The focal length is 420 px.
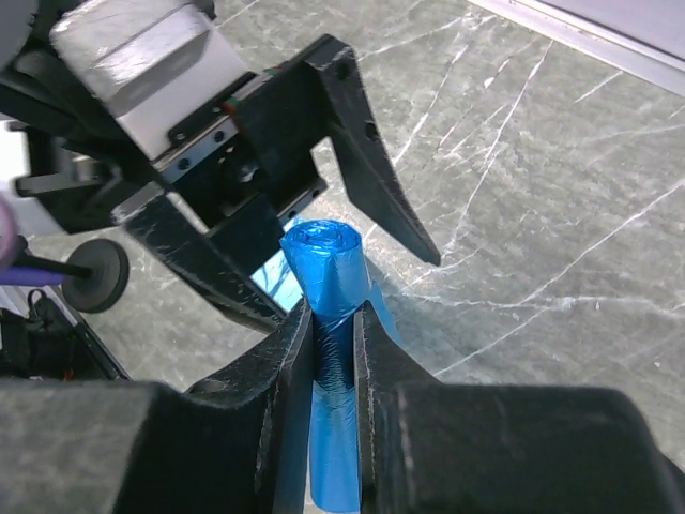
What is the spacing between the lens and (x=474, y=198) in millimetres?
513

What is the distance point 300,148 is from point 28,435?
7.94 inches

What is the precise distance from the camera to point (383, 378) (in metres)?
0.080

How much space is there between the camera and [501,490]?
29mm

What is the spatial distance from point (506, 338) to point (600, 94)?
316 millimetres

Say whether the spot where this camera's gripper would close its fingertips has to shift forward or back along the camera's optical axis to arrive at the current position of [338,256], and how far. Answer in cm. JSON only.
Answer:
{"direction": "back", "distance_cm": 2.9}

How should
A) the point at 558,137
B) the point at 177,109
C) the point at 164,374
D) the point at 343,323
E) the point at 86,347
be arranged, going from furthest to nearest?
the point at 86,347, the point at 164,374, the point at 558,137, the point at 177,109, the point at 343,323

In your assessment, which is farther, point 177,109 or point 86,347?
point 86,347

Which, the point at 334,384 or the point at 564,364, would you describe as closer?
the point at 334,384

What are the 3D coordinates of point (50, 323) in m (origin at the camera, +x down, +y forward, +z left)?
(0.104, 0.625, 0.450)

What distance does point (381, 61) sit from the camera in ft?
1.953

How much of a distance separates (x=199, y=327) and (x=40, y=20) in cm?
45.1

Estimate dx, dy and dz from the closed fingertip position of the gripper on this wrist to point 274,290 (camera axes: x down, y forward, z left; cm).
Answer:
(2.9, 40.4, 9.4)

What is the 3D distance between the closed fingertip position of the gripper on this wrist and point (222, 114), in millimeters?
106

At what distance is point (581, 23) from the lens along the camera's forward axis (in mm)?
532

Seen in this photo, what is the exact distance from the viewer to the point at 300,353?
0.097 metres

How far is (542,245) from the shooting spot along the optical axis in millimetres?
480

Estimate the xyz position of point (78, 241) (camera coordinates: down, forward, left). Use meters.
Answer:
(-0.021, 0.670, 0.437)

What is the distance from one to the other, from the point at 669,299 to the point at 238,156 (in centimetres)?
45.9

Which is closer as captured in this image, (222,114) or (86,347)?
(222,114)

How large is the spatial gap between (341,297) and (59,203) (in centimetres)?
22.0

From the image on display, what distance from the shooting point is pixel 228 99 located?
0.187 metres

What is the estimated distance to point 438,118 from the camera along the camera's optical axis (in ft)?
1.808

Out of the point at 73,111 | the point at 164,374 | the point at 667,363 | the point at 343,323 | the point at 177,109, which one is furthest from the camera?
the point at 164,374

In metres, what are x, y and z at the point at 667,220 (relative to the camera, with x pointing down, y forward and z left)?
(-0.038, 0.452, -0.344)

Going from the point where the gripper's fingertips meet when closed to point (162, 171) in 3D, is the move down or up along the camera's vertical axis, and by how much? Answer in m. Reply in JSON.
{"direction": "up", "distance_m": 0.054}

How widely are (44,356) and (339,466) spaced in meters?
0.583
